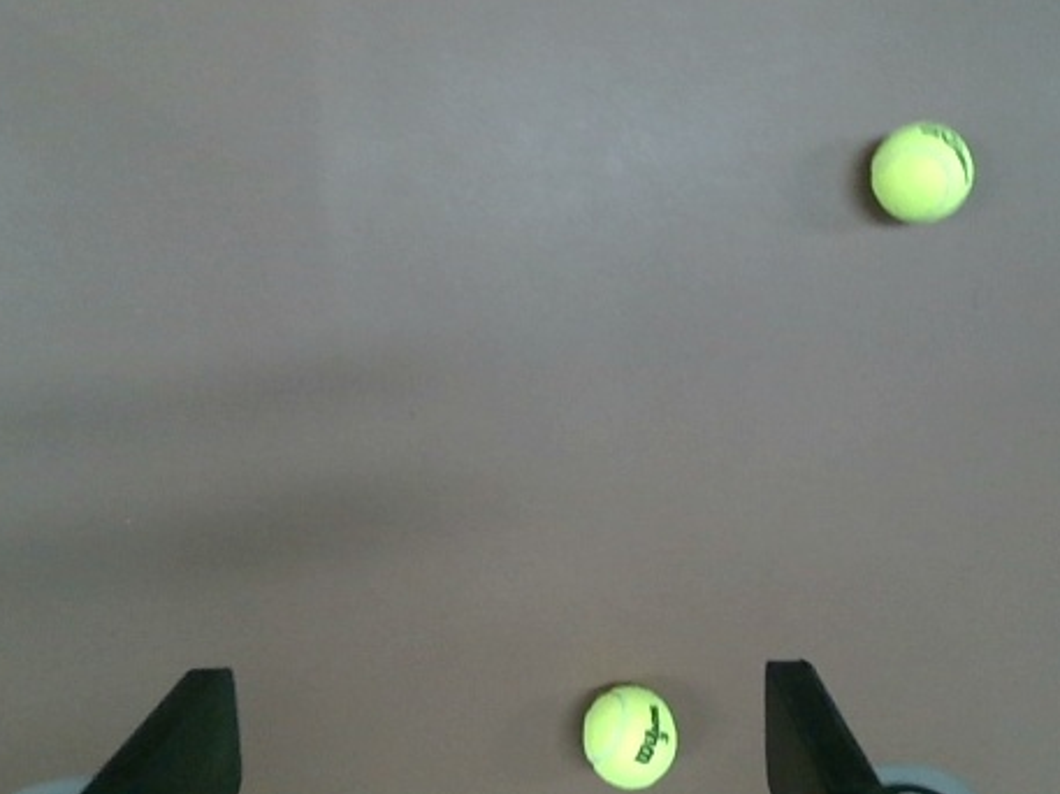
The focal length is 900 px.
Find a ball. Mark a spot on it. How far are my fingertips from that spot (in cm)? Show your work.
Where the fingertips would meet: at (502, 676), depth ≈ 16.4 cm
Ball: at (632, 746), depth ≈ 63.0 cm
Forward = object depth − fingertip depth = 63.0 − 16.4 = 46.6 cm
Right of the fingertips ≈ 6.0 cm
Down from the fingertips ≈ 22.0 cm
Distance = √(forward² + right² + down²) = √(46.6² + 6.0² + 22.0²) = 51.9 cm
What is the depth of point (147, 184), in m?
0.59
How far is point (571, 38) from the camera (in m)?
0.61
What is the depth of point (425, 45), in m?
0.60
